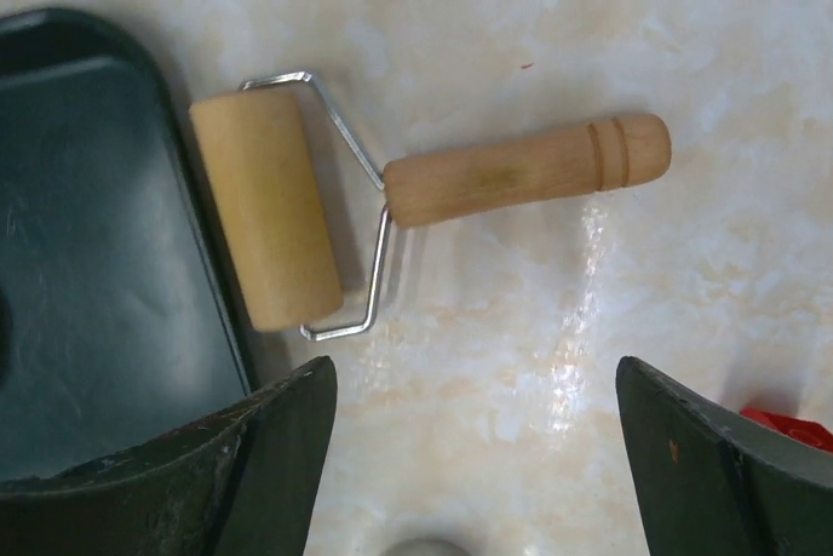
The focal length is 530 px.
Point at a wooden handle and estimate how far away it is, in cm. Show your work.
Location: (605, 154)
Opposite edges: (386, 196), (670, 142)
Span in pixels = sqrt((670 - 386)^2 + (196 - 142)^2) = 289 px
True span: about 11.4 cm
Depth = focal length * true span / span in pixels = 530 * 11.4 / 289 = 20.9 cm
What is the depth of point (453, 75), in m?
0.23
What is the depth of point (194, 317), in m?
0.26
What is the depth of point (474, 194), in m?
0.20
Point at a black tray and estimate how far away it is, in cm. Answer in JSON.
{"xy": [121, 356], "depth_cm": 26.3}
